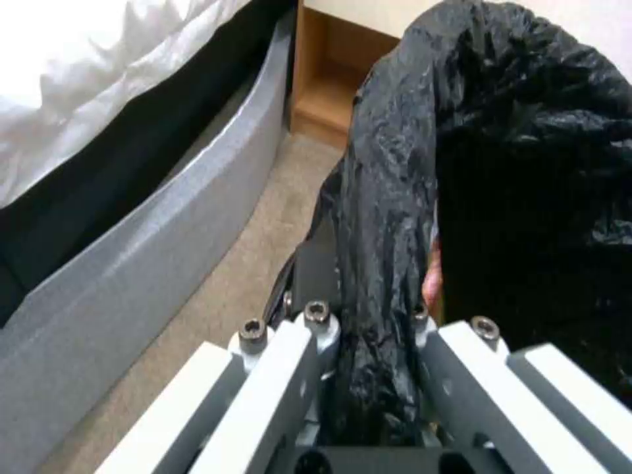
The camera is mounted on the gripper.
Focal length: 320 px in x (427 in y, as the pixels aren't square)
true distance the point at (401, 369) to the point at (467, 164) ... 12.9 centimeters
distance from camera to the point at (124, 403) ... 51.6 centimeters
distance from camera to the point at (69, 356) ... 42.1 centimeters
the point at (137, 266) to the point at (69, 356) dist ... 11.8 centimeters
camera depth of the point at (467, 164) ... 18.3 centimeters
